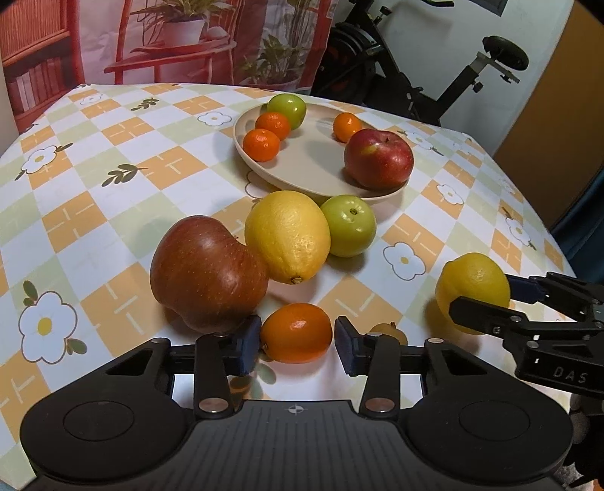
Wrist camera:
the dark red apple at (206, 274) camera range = 132 millimetres.
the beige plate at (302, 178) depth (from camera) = 273 millimetres.
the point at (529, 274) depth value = 277 millimetres.
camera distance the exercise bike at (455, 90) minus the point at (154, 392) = 822 millimetres.
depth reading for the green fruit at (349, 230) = 197 millimetres.
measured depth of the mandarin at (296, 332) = 140 millimetres.
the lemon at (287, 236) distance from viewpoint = 165 millimetres.
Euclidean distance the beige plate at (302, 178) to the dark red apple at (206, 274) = 172 millimetres.
